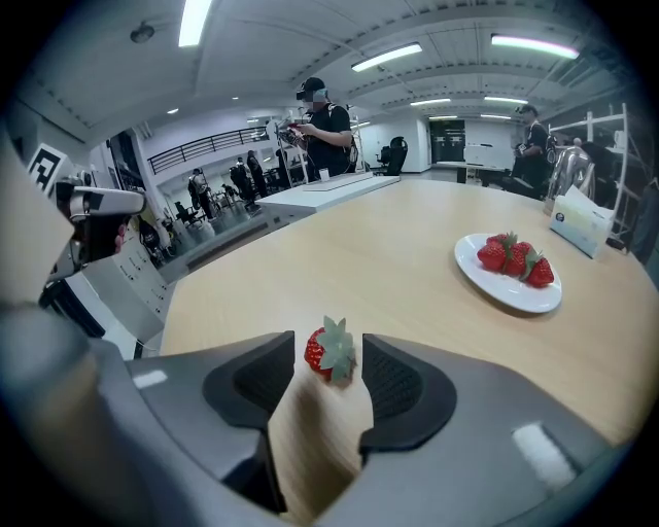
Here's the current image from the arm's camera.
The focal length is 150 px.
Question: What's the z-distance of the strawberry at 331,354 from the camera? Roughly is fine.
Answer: Approximately 94 mm.

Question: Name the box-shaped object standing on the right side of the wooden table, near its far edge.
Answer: It is a box of tissues.

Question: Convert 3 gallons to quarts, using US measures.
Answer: 12 quarts

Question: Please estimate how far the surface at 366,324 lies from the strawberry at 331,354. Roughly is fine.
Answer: Approximately 51 mm.

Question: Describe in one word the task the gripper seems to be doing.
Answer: Picking

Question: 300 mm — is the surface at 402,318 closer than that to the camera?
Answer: Yes.

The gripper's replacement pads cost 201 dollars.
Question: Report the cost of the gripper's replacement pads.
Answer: The replacement pads cost 201 dollars.

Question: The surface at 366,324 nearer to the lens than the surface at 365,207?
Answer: Yes.

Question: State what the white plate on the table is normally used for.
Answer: Holding or serving food

